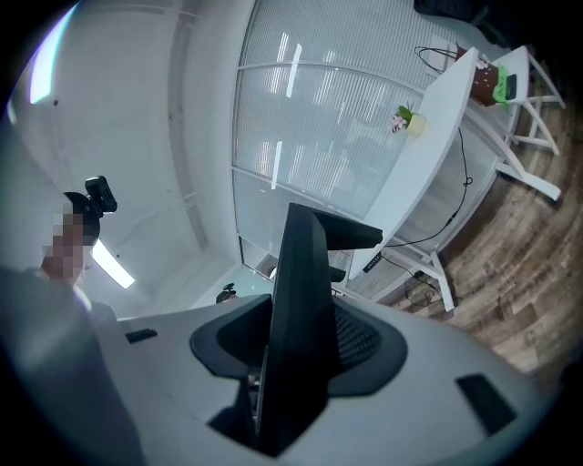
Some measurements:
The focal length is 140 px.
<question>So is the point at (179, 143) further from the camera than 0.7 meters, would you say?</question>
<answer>yes</answer>
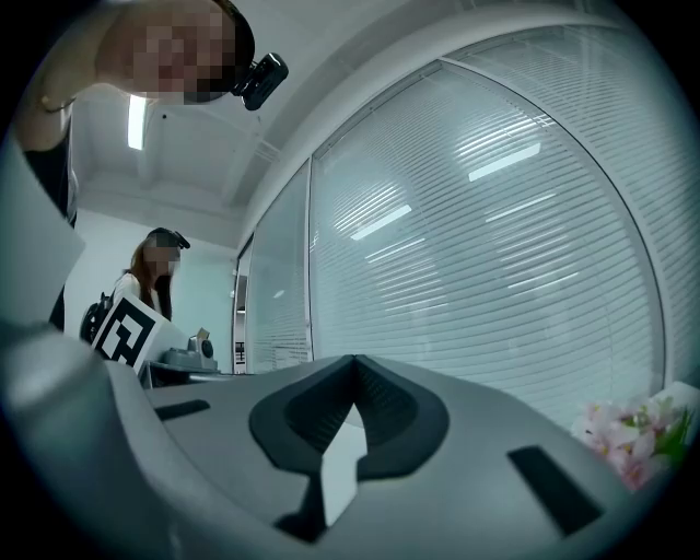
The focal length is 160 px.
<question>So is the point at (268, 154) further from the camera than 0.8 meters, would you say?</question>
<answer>yes</answer>
